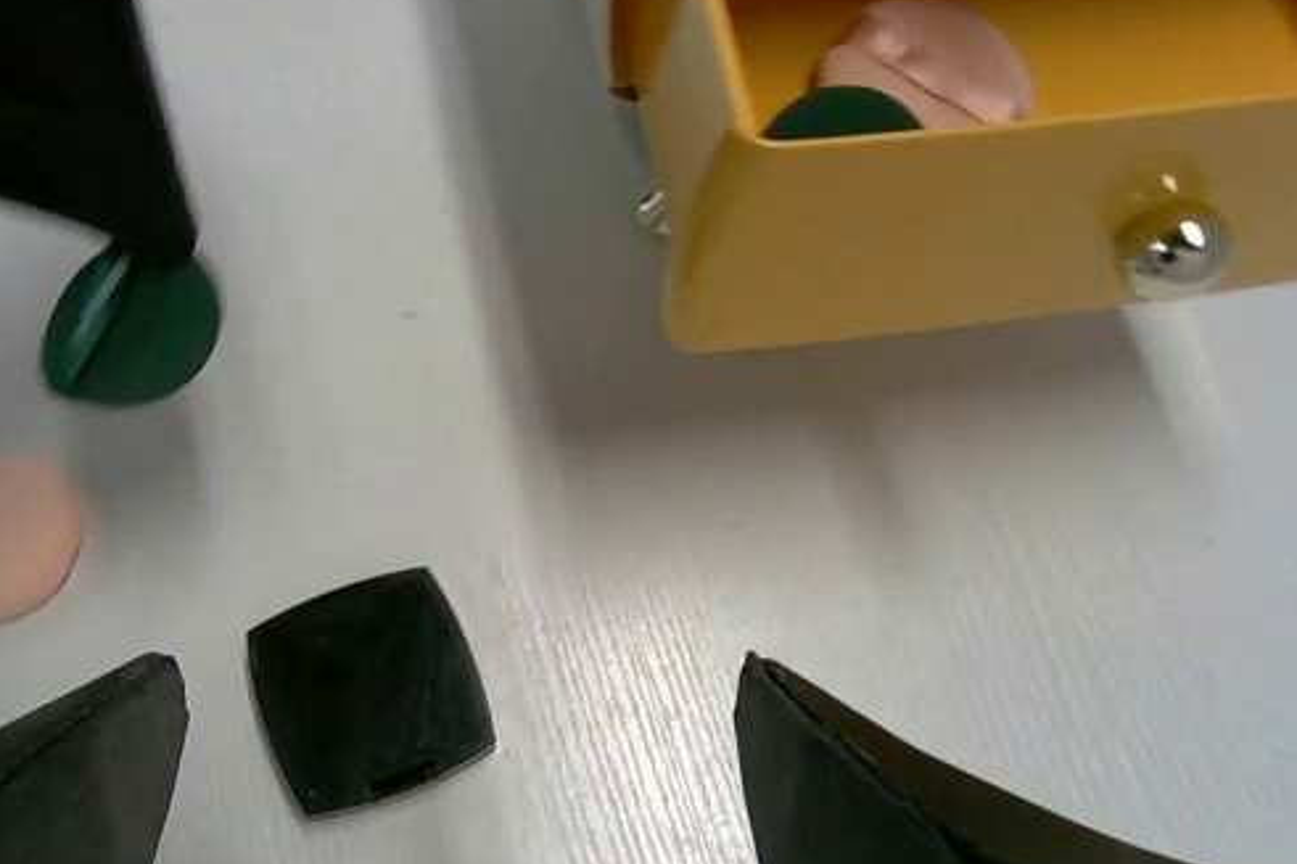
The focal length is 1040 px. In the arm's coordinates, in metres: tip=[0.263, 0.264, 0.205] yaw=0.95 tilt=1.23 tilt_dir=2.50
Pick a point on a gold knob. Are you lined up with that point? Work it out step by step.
Gold knob: pixel (1174, 249)
Going straight down, the gripper lands at: (457, 823)
Gap right in the image ~ 0.160 m
Gap up in the image ~ 0.113 m
Image right, in the arm's axes = (cos(yaw), sin(yaw)) = (cos(0.95), sin(0.95)) = (0.582, 0.813)
Image up, in the arm's axes = (-sin(yaw), cos(yaw)) = (-0.813, 0.582)
Move = gap right * image right + gap up * image up = 0.160 * (0.582, 0.813) + 0.113 * (-0.813, 0.582) = (0.001, 0.196) m
Goal = tip + move = (0.263, 0.264) + (0.001, 0.196) = (0.264, 0.460) m
Distance to move = sqrt(0.001**2 + 0.196**2) = 0.196 m
Lined up (within 0.02 m)? 0.196 >= 0.02, so no
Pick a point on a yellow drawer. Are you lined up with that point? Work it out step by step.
Yellow drawer: pixel (1184, 43)
Going straight down, the gripper lands at: (457, 823)
Gap right in the image ~ 0.211 m
Gap up in the image ~ 0.216 m
Image right, in the arm's axes = (cos(yaw), sin(yaw)) = (cos(0.95), sin(0.95)) = (0.582, 0.813)
Image up, in the arm's axes = (-sin(yaw), cos(yaw)) = (-0.813, 0.582)
Move = gap right * image right + gap up * image up = 0.211 * (0.582, 0.813) + 0.216 * (-0.813, 0.582) = (-0.053, 0.297) m
Goal = tip + move = (0.263, 0.264) + (-0.053, 0.297) = (0.210, 0.561) m
Distance to move = sqrt((-0.053)**2 + 0.297**2) = 0.302 m
Lined up (within 0.02 m)? 0.302 >= 0.02, so no
